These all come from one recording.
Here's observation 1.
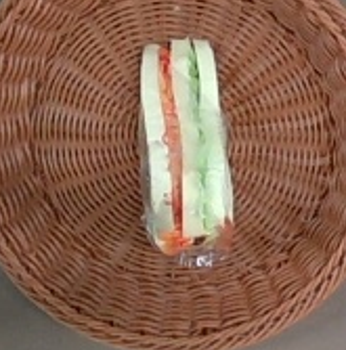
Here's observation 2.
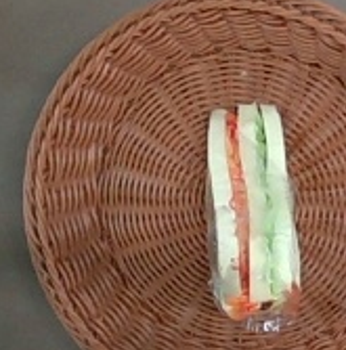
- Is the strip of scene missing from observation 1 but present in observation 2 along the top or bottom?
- top
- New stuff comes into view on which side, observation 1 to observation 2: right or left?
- left
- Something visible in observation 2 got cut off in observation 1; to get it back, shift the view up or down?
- up
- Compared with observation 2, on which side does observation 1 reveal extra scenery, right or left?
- right
